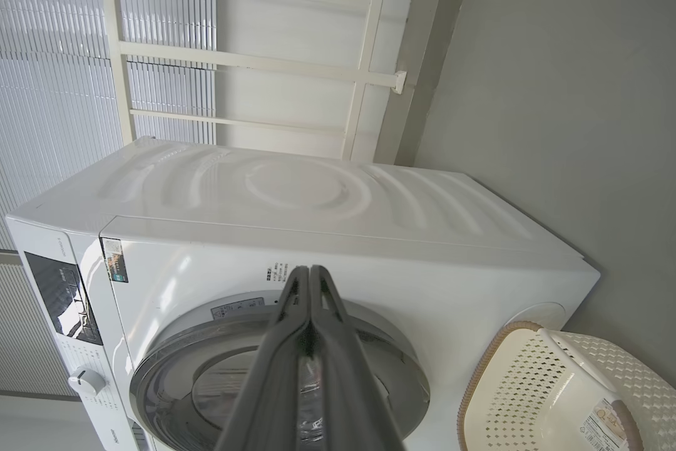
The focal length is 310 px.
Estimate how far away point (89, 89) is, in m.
1.170
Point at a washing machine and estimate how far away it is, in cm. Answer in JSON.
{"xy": [163, 242], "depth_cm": 37.6}
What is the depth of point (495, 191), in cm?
70.5
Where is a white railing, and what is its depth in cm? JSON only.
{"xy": [360, 76], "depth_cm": 110.5}
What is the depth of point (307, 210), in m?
0.494
